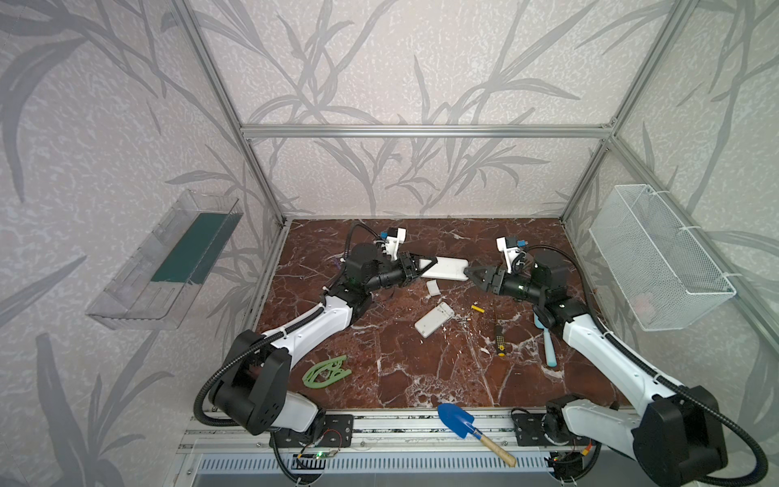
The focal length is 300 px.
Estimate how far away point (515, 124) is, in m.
0.98
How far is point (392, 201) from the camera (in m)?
1.24
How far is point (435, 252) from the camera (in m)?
1.14
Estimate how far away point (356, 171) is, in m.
1.12
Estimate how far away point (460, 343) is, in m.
0.91
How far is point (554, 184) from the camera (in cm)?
117.5
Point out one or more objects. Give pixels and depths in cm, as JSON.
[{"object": "white battery cover", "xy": [433, 287], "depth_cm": 103.7}, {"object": "black yellow screwdriver", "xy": [500, 330], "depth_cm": 93.7}]
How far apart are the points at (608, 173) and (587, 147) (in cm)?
11.7
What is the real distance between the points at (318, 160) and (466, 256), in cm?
64.8
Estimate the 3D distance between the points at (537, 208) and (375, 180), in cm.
69.5
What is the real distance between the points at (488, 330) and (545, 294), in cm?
35.2
